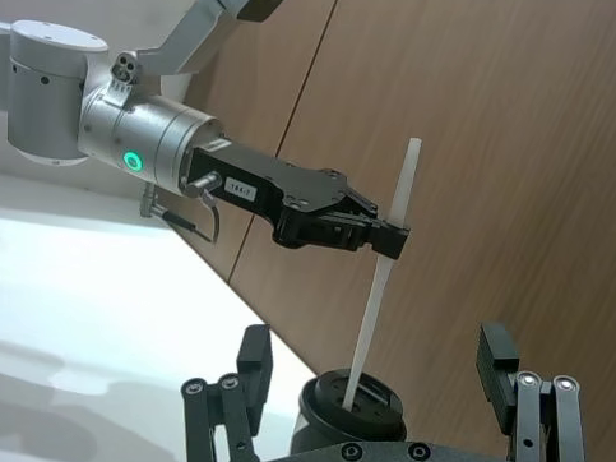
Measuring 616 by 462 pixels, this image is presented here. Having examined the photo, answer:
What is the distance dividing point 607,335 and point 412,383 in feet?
0.679

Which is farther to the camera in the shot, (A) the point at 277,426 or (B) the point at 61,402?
(A) the point at 277,426

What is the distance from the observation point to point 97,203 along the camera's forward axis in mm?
935

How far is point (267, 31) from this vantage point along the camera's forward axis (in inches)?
32.44

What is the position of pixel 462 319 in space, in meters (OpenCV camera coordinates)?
(0.155, 0.089, 0.494)

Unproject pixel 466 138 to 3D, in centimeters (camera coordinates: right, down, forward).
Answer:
(16.6, -9.7, 51.6)

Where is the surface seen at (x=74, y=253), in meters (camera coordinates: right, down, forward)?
(-0.318, 0.031, 0.709)

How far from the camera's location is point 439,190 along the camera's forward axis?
0.533 meters

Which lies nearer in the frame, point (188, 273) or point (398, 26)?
point (398, 26)

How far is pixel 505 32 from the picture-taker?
0.494 meters

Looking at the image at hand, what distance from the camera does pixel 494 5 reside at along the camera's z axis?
19.99 inches

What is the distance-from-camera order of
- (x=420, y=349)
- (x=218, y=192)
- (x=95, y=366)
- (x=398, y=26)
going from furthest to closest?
1. (x=398, y=26)
2. (x=420, y=349)
3. (x=95, y=366)
4. (x=218, y=192)

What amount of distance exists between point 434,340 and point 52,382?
36.0 centimetres

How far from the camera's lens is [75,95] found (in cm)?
33.6

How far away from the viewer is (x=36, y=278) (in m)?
0.609

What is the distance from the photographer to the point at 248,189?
0.313 metres

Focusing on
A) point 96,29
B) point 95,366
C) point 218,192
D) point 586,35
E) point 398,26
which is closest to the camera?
point 218,192

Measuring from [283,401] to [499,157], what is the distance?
343 mm

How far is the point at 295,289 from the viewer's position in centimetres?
69.8

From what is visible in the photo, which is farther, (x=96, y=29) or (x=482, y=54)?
(x=96, y=29)

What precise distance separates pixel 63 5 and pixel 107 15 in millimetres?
68

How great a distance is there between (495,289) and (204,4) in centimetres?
35.3

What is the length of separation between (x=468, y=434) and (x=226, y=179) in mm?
345
